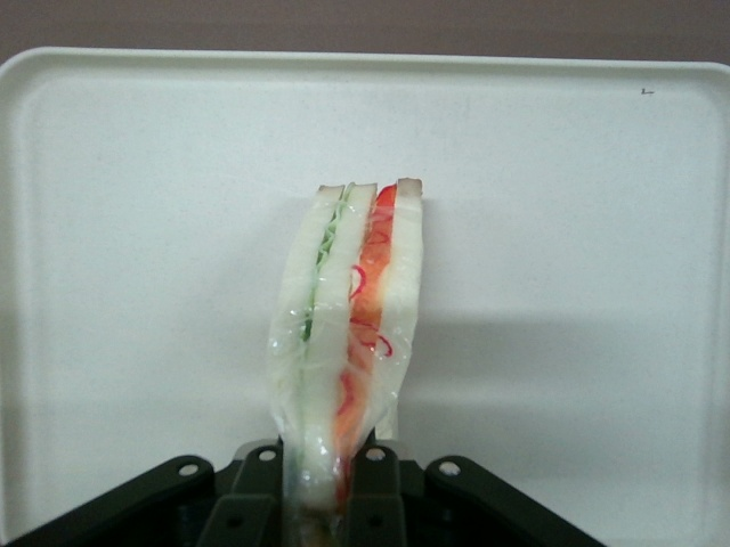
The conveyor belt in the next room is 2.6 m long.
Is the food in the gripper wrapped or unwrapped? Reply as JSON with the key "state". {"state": "wrapped"}
Work out how much farther the point at column 66, row 390 lies from the camera than the sandwich at column 348, row 331 does. (Unit: inches) 4 inches.
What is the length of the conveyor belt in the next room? 2.6 m
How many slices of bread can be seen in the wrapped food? There are three slices of bread.
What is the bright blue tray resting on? The tray is actually white or off-white, not bright blue, and it rests on a brownish surface.
What's the distance to the point at column 439, row 49 from the camera position? (Unit: inches) 9 inches.
